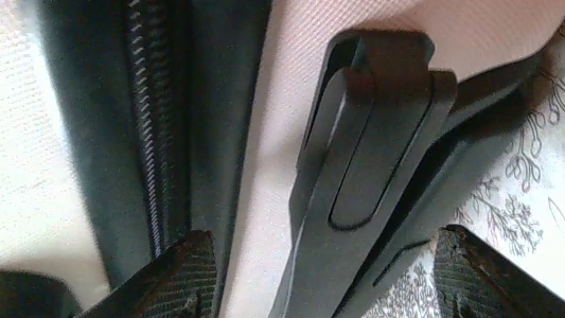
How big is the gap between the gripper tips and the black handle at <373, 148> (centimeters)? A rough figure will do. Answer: The black handle at <373, 148> is 3 cm away.
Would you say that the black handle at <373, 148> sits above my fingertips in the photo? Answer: Yes.
